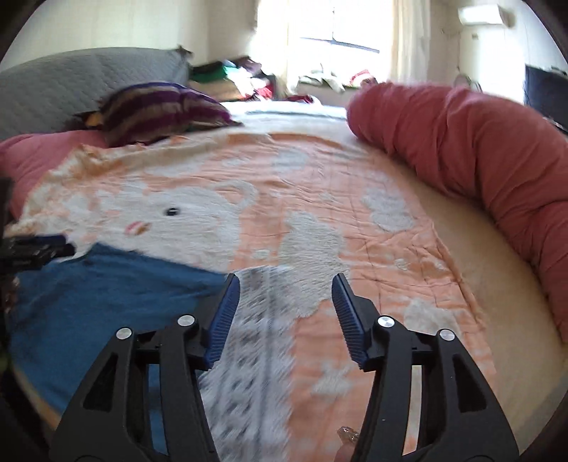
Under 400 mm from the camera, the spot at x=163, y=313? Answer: yes
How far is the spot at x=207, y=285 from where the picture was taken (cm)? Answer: 20.4 cm
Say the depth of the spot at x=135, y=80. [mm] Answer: 862 mm
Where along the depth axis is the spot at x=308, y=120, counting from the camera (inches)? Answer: 39.0 in
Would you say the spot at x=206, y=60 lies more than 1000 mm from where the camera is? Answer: yes
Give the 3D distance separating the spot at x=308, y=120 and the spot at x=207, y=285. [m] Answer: 1.001 m
